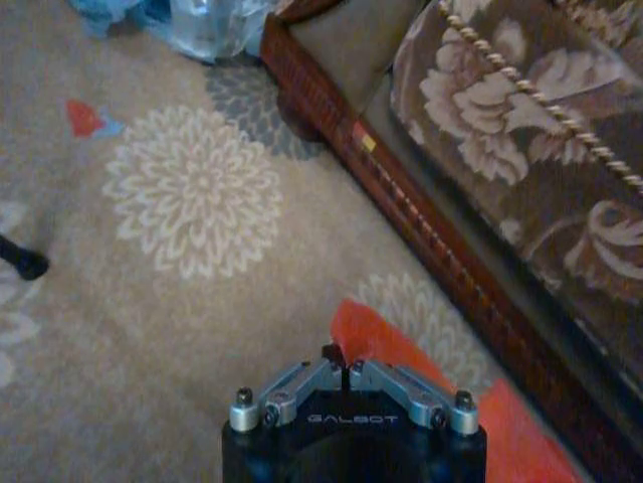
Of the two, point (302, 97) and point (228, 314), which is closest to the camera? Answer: point (228, 314)
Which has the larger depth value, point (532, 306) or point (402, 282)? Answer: point (402, 282)
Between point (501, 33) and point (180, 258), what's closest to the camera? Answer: point (501, 33)
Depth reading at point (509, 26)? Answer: 459 millimetres
